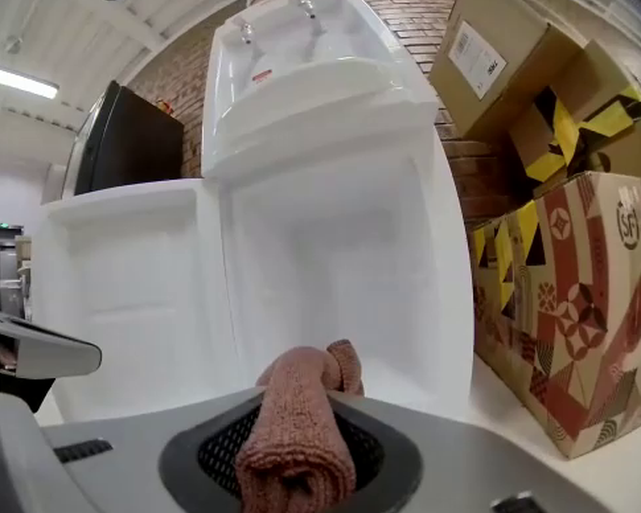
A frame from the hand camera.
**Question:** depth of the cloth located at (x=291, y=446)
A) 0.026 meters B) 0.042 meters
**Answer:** B)

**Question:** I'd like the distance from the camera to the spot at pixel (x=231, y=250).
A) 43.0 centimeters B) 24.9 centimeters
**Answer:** B)

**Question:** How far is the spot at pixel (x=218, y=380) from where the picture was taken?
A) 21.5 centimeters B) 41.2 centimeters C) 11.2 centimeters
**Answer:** A)

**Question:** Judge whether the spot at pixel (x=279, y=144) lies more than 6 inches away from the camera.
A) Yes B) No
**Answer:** A)

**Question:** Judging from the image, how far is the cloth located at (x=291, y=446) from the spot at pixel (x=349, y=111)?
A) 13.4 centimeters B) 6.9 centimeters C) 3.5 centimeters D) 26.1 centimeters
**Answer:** D)

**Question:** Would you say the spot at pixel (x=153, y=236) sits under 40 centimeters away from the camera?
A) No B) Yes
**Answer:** B)

